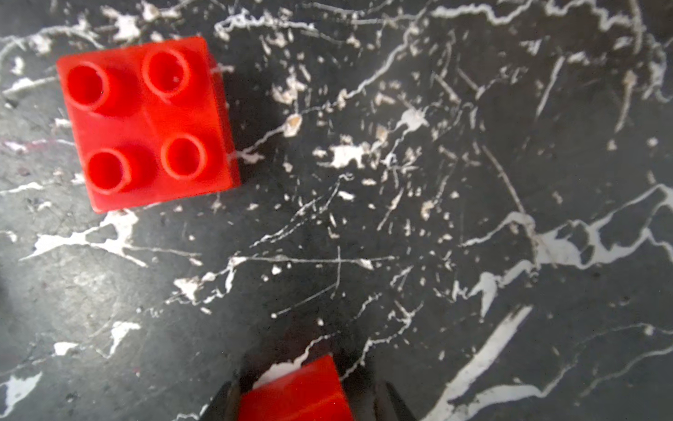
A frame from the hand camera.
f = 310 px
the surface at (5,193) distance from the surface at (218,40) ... 7.1 centimetres
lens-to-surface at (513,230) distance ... 10.6 centimetres
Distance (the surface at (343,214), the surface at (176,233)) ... 5.0 centimetres
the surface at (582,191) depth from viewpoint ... 10.9 centimetres
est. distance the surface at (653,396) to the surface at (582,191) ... 8.0 centimetres
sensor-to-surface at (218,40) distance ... 8.4 centimetres
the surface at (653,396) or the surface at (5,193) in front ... the surface at (5,193)
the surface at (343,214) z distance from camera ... 9.5 centimetres
